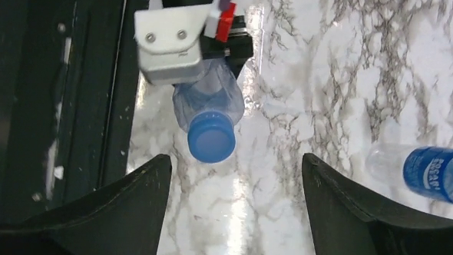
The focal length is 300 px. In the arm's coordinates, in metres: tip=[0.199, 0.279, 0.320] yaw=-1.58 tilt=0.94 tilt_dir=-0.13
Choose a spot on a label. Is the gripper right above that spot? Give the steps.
Label: at (424, 169)
Where the gripper would land: (225, 155)
Error right in the image ≈ 0.244 m
Error up in the image ≈ -0.026 m
Image right, in the arm's axes = (cos(yaw), sin(yaw)) = (cos(-1.58), sin(-1.58)) = (-0.009, -1.000)
Image up, in the arm's axes = (-sin(yaw), cos(yaw)) = (1.000, -0.009)
Move = error right * image right + error up * image up = 0.244 * (-0.009, -1.000) + (-0.026) * (1.000, -0.009) = (-0.028, -0.244) m
Goal = tip + move = (0.199, 0.279) + (-0.028, -0.244) = (0.171, 0.035) m
Length of the move = sqrt((-0.028)^2 + (-0.244)^2) = 0.246 m
Lined up (within 0.02 m)? 0.246 >= 0.02, so no
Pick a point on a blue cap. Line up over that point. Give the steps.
Blue cap: at (210, 134)
Where the gripper would land: (225, 155)
Error right in the image ≈ -0.010 m
Error up in the image ≈ 0.014 m
Image right, in the arm's axes = (cos(yaw), sin(yaw)) = (cos(-1.58), sin(-1.58)) = (-0.009, -1.000)
Image up, in the arm's axes = (-sin(yaw), cos(yaw)) = (1.000, -0.009)
Move = error right * image right + error up * image up = -0.010 * (-0.009, -1.000) + 0.014 * (1.000, -0.009) = (0.014, 0.010) m
Goal = tip + move = (0.199, 0.279) + (0.014, 0.010) = (0.213, 0.289) m
Length of the move = sqrt(0.014^2 + 0.010^2) = 0.017 m
Lined up before moving (within 0.02 m)? 0.017 < 0.02, so yes
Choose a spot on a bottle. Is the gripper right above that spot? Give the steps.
Bottle: at (449, 175)
Where the gripper would land: (225, 155)
Error right in the image ≈ 0.248 m
Error up in the image ≈ -0.030 m
Image right, in the arm's axes = (cos(yaw), sin(yaw)) = (cos(-1.58), sin(-1.58)) = (-0.009, -1.000)
Image up, in the arm's axes = (-sin(yaw), cos(yaw)) = (1.000, -0.009)
Move = error right * image right + error up * image up = 0.248 * (-0.009, -1.000) + (-0.030) * (1.000, -0.009) = (-0.032, -0.248) m
Goal = tip + move = (0.199, 0.279) + (-0.032, -0.248) = (0.167, 0.031) m
Length of the move = sqrt((-0.032)^2 + (-0.248)^2) = 0.250 m
Lined up (within 0.02 m)? 0.250 >= 0.02, so no
